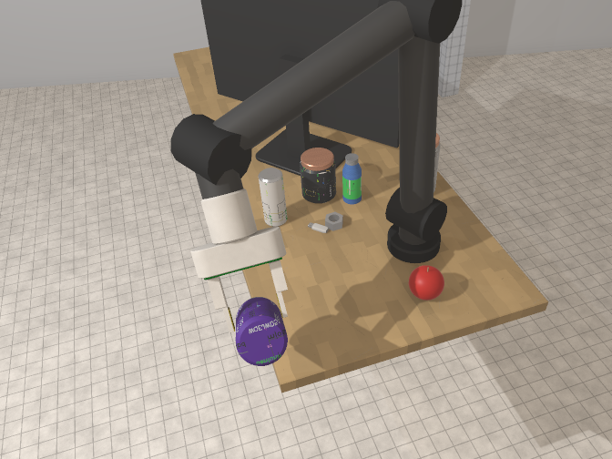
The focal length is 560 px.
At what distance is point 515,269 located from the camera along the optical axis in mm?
1159

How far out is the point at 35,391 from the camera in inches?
74.45

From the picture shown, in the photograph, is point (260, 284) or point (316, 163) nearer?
point (260, 284)

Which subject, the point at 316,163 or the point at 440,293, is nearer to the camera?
the point at 440,293

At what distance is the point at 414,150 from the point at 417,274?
0.791 feet

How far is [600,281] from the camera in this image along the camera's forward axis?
2089mm

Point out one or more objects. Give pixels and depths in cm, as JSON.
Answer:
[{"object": "bottle", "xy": [351, 179], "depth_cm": 129.7}, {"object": "can", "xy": [272, 197], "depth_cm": 124.0}, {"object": "jar", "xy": [260, 331], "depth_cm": 84.5}, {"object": "monitor", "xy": [281, 43], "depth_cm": 132.2}]

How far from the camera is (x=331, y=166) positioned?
1301 millimetres

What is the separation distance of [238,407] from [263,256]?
1.069 m

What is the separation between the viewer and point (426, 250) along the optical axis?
116.6 centimetres

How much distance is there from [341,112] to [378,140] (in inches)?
4.42

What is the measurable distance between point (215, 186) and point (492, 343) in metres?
1.388

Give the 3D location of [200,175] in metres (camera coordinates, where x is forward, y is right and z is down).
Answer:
(0.859, -0.159, -0.082)

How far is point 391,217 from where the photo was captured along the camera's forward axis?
1161 mm

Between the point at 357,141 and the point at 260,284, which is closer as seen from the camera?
the point at 260,284

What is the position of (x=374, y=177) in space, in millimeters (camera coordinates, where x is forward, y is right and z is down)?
(1420, 174, -132)

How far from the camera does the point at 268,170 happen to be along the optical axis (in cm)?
123.9

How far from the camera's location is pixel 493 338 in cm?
193.2
